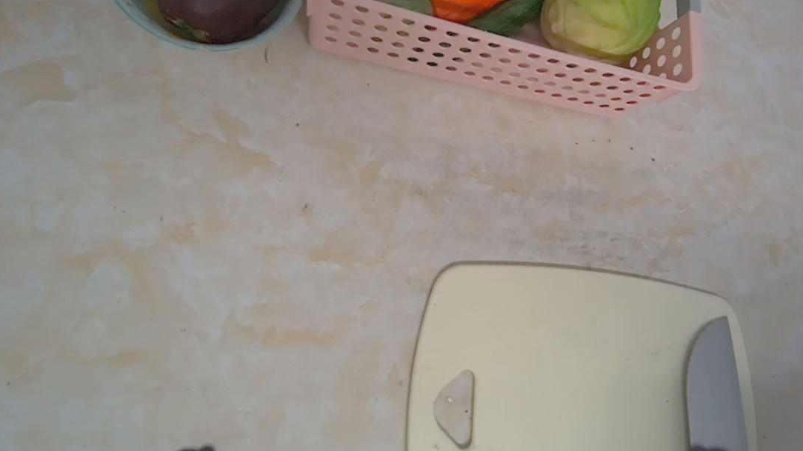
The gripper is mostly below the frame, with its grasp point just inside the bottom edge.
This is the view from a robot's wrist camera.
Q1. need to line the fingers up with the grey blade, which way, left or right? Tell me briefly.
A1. Right, as far as I can tell.

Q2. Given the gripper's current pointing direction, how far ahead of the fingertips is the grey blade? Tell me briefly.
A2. The grey blade: 22.7 cm.

